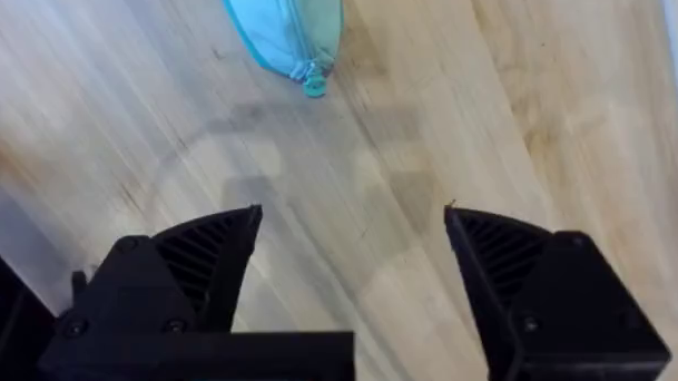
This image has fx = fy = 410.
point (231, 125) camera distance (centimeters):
35
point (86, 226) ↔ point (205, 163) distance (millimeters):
116
